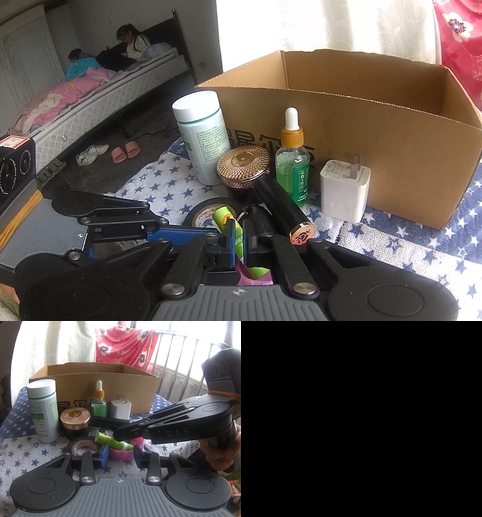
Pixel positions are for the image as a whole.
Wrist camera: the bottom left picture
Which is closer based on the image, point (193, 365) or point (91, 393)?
point (91, 393)

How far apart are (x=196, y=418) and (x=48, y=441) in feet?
0.69

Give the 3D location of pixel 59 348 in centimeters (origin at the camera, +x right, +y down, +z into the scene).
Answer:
(-51.3, -59.6, 70.1)

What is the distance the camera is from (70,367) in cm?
32.8

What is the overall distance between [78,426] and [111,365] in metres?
0.31

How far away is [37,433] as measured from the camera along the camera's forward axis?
158 millimetres

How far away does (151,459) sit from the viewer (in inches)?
3.40

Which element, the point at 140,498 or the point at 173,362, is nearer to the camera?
the point at 140,498

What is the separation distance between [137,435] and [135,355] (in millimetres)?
1319

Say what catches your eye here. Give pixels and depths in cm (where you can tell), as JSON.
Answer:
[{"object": "stick", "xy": [111, 441], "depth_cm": 15.1}, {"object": "black tape roll", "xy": [82, 445], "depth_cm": 17.8}, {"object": "pink tape roll", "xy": [122, 453], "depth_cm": 16.0}, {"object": "star-print cloth", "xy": [22, 452]}]

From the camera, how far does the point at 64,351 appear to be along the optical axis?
782mm

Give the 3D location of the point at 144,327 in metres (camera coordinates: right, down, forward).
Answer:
(0.331, -1.320, 1.172)

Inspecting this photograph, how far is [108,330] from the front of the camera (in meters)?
1.24

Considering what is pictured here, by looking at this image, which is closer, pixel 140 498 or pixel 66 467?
pixel 140 498

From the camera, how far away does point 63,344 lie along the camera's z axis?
727 mm

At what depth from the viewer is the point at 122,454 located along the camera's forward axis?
0.16 metres

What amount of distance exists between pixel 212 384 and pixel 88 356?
1.18 metres

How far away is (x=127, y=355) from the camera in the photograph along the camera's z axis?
121.8 cm
